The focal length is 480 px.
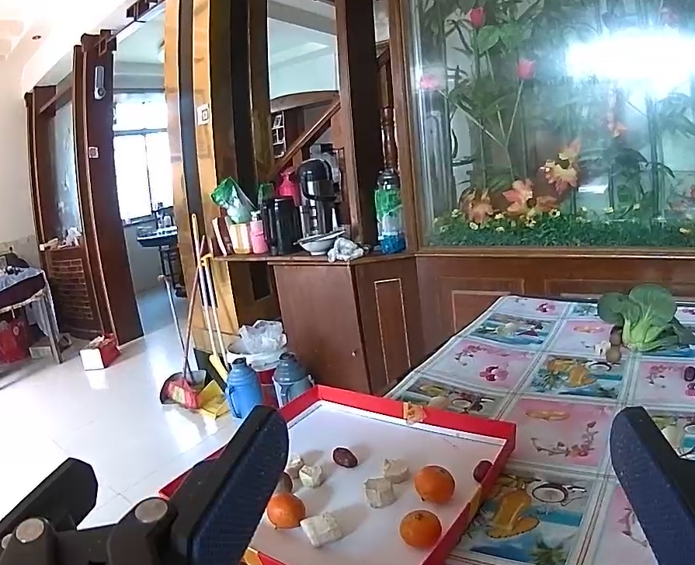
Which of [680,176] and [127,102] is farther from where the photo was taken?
[127,102]

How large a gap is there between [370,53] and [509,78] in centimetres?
61.0

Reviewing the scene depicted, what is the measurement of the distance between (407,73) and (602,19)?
2.365 ft

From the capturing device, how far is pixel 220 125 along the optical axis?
212.4cm

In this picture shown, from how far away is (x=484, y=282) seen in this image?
1.584 metres

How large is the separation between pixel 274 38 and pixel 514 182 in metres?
4.044

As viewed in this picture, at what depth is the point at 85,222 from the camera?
3.310 meters

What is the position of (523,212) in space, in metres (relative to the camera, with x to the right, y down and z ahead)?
(0.584, -0.237, 1.512)

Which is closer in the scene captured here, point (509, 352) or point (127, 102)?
point (509, 352)

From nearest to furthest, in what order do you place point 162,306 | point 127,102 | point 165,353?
1. point 165,353
2. point 162,306
3. point 127,102

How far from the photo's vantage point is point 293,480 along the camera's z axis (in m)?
0.427

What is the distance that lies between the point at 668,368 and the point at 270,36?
5014mm

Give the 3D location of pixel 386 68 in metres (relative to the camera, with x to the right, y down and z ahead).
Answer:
(0.132, -0.890, 1.861)

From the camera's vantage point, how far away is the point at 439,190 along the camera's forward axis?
1.697 m

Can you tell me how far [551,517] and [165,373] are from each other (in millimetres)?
2778

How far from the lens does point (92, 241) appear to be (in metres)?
3.295

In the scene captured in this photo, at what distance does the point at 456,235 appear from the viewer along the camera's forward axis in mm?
1677

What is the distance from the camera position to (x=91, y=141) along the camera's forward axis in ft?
10.295

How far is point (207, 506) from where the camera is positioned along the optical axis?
8.3cm

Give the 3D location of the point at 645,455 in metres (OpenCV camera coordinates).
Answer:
(0.063, 0.038, 0.084)

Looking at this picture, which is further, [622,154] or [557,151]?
[557,151]

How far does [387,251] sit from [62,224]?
3.577 metres

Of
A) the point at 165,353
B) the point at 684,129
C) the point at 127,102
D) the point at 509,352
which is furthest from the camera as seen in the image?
the point at 127,102
